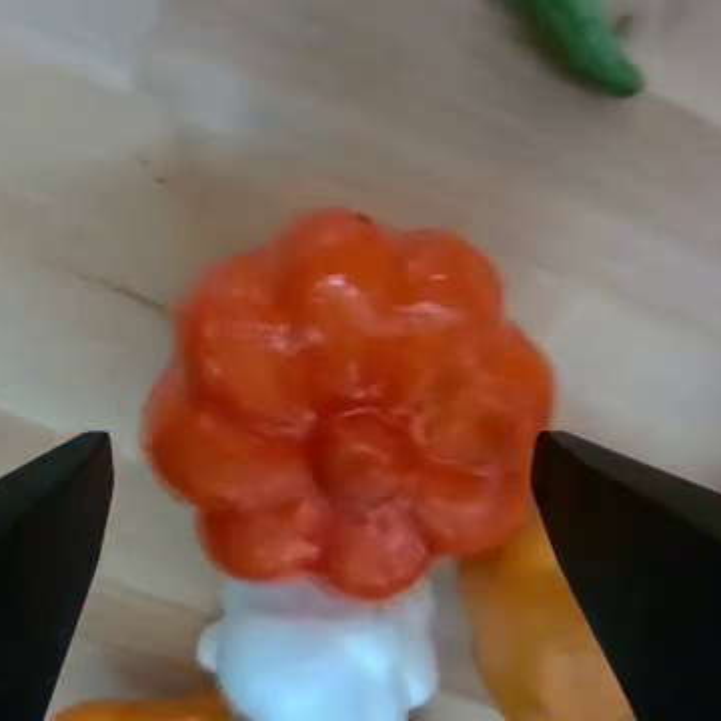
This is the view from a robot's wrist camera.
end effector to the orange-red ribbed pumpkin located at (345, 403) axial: 0.9 centimetres
